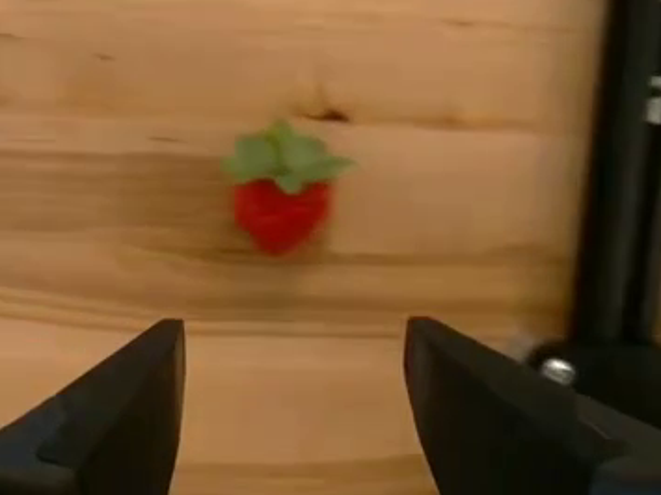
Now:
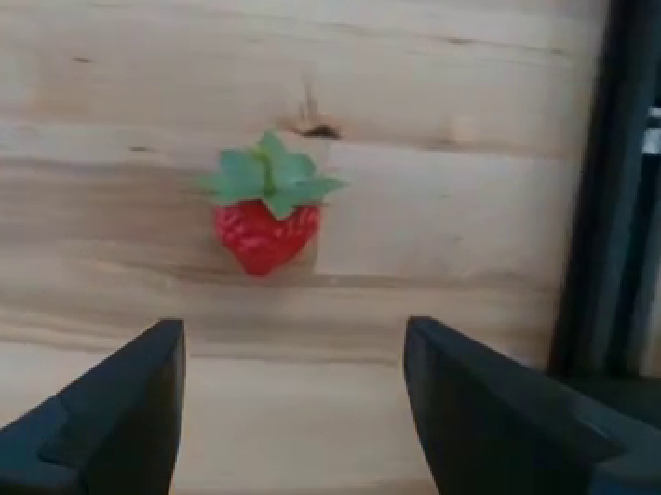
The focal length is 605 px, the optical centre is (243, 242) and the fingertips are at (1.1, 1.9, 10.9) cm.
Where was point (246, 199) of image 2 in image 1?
[260, 179]
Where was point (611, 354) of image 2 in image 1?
[625, 325]
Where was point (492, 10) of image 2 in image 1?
out of view
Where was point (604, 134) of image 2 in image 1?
[609, 107]
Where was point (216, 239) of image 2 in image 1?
[235, 220]
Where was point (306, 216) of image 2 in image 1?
[317, 195]
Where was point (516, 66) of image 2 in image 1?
[521, 45]
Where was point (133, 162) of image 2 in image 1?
[157, 152]
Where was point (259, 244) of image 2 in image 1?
[273, 223]
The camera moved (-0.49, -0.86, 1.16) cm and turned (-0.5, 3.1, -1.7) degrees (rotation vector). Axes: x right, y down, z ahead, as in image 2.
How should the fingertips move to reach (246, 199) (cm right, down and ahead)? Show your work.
In image 1: (260, 179)
Lens distortion: small
With the camera's turn undone = (260, 179) rotated by (0.5, -3.1, 1.7) degrees = (229, 174)
Parallax in y = 174 - 199 = -25 px
Pixels from centre = 174 - 242 = -68 px
Depth = (focal length * move down - pixels from centre * move ahead) / parallax = (605 * (-0.86) - (-68) * 1.16) / (-25) = (-520.3 - (-78.88)) / (-25) = -441.42 / (-25) = 17.7 cm
Right of the camera = (x - centre x) * depth / focal length = (246 - 243) * 17.7 / 605 = 0.1 cm
Down from the camera = (y - centre y) * depth / focal length = (199 - 242) * 17.7 / 605 = -1.3 cm
Offset = (right, down, depth) - fingertips = (0.1, -1.3, 17.7) - (1.1, 1.9, 10.9) = (-1.0, -3.2, 6.8) cm
Between the fingers? no
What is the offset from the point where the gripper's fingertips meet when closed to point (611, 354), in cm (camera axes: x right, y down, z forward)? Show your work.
In image 1: (625, 325)
Lens distortion: small
With the camera's turn undone = (625, 325) rotated by (0.5, -3.1, 1.7) degrees = (578, 328)
Parallax in x = 578 - 611 = -33 px
Pixels from centre = 578 - 243 = 335 px
Depth = (focal length * move right - pixels from centre * move ahead) / parallax = (605 * (-0.49) - 335 * 1.16) / (-33) = (-296.45 - 388.6) / (-33) = -685.05 / (-33) = 20.8 cm
Right of the camera ≈ 12.8 cm
Down from the camera ≈ 3.9 cm
Offset = (right, down, depth) - fingertips = (12.8, 3.9, 20.8) - (1.1, 1.9, 10.9) = (11.7, 2.0, 9.9) cm
Between the fingers? no
